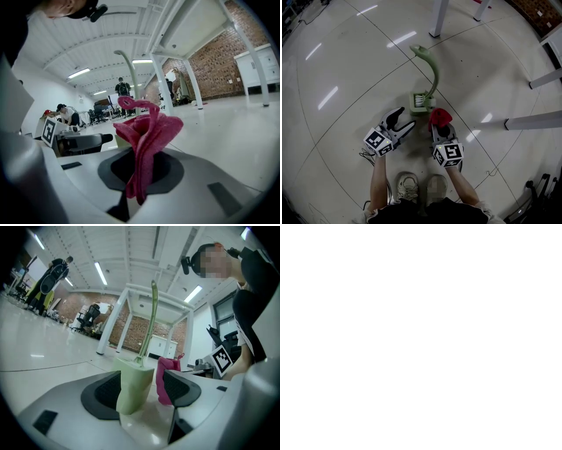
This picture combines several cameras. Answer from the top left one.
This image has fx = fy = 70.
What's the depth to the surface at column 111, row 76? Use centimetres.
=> Around 407.8cm.
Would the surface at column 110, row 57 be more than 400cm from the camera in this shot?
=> No
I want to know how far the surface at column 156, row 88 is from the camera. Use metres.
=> 4.700m.
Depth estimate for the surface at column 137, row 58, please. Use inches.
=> The camera is 119.0in from the surface at column 137, row 58.
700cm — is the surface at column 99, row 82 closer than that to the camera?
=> Yes
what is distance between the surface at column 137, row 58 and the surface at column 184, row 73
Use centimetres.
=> It comes to 253.2cm.
